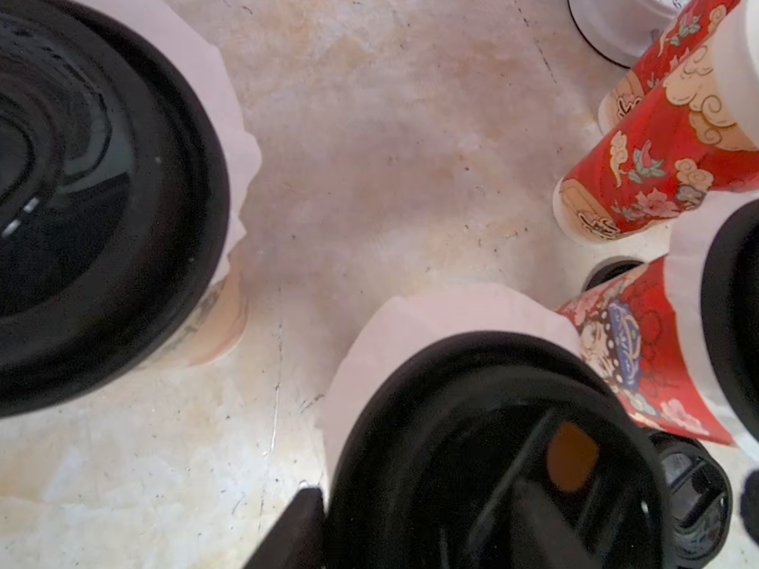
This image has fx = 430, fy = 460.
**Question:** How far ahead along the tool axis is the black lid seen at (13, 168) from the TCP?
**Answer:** 0.020 meters

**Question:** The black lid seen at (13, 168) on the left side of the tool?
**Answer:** yes

